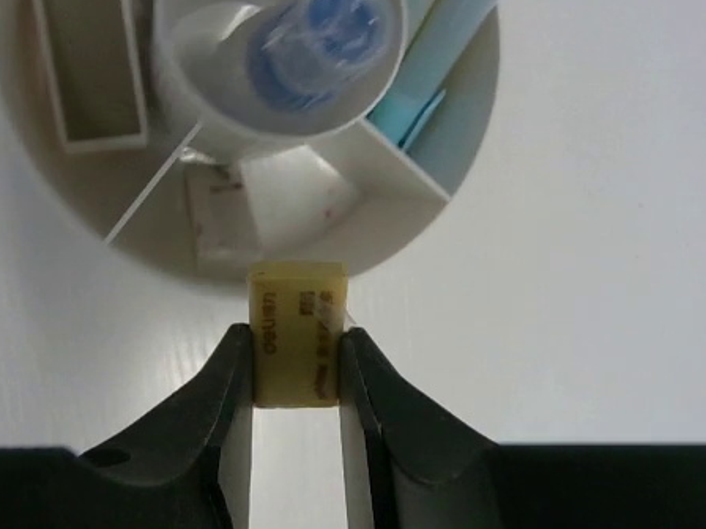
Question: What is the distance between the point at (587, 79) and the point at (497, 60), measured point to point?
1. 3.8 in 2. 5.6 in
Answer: 2.

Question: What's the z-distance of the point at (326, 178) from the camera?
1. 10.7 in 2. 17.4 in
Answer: 1.

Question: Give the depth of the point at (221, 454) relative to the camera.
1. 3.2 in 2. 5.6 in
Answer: 1.

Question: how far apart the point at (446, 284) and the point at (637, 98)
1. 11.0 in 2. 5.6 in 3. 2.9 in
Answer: 2.

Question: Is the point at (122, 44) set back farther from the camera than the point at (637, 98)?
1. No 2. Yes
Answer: 1.

